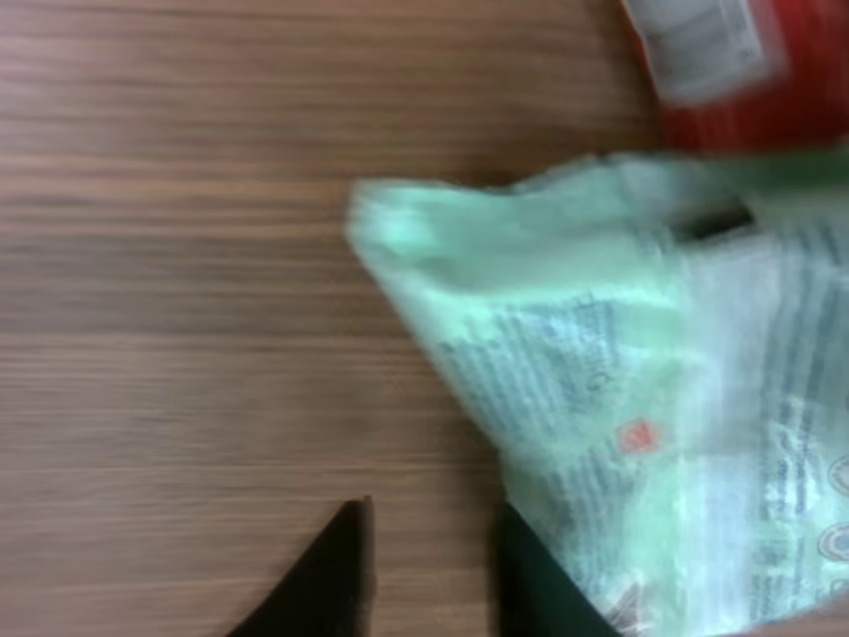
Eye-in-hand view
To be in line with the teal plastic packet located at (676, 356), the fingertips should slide 0.038 m right.
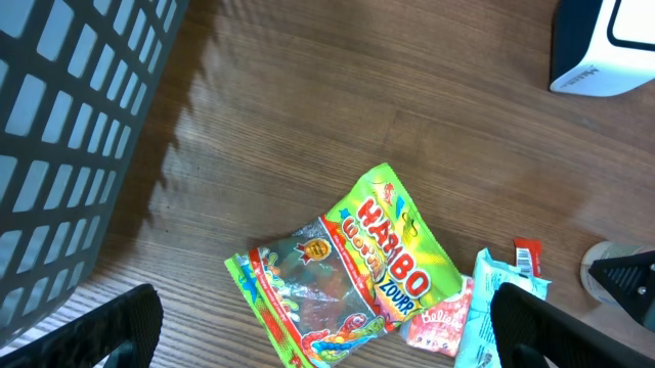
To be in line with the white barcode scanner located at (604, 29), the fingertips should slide 0.251 m right.
